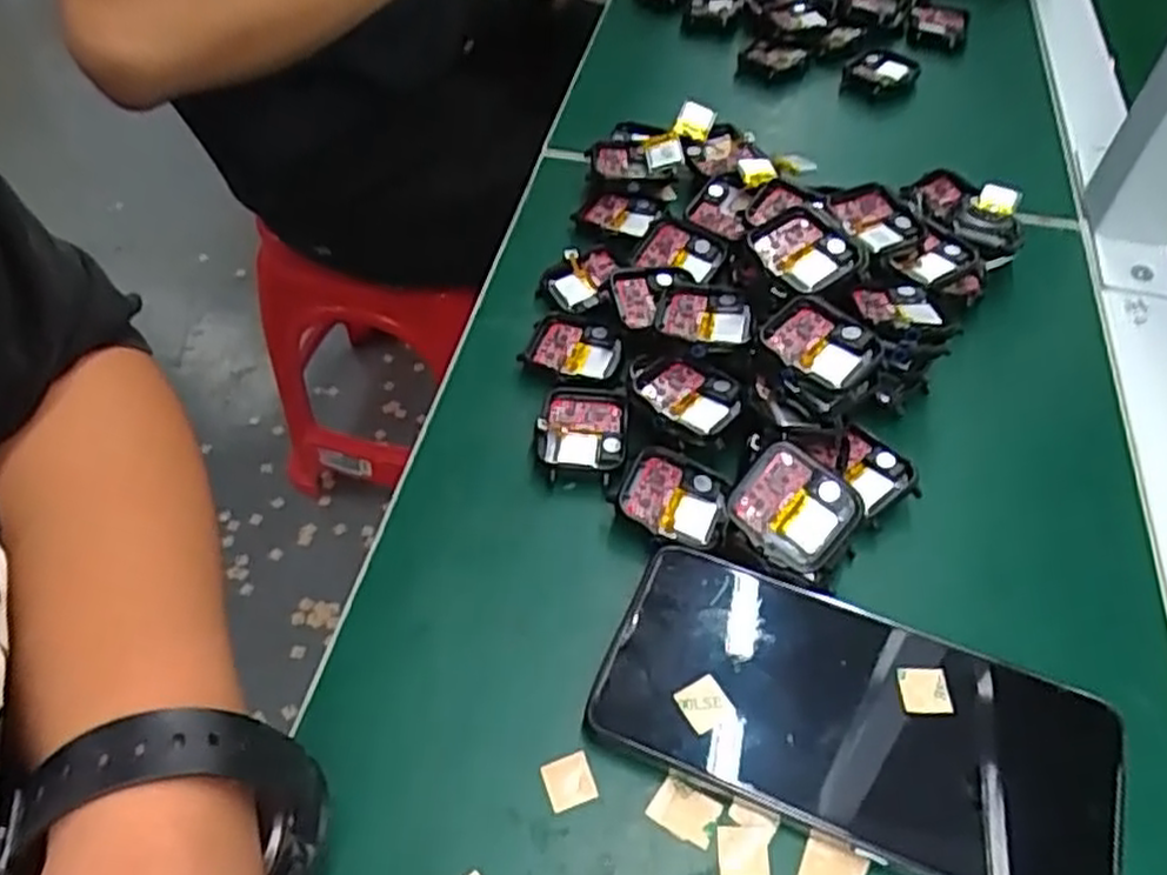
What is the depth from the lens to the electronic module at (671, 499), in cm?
33.9
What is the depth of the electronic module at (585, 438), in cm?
36.2
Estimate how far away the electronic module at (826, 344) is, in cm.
34.4
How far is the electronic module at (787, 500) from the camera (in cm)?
31.5
